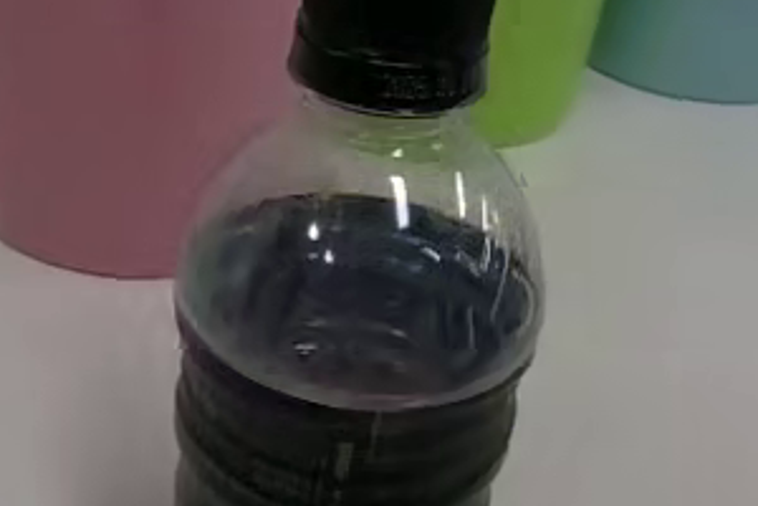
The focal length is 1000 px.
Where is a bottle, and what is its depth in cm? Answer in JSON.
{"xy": [357, 325], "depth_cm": 15.7}
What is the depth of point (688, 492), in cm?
31.4
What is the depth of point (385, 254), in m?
0.156
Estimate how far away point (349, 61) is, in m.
0.146
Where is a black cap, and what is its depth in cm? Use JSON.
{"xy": [375, 8], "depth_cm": 14.1}
